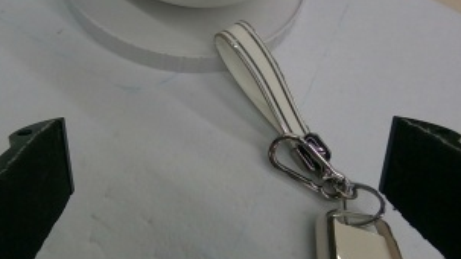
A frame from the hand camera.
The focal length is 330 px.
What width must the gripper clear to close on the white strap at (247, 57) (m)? 0.023 m
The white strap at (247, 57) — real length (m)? 0.067 m
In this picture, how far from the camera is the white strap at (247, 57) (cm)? 16.8 cm
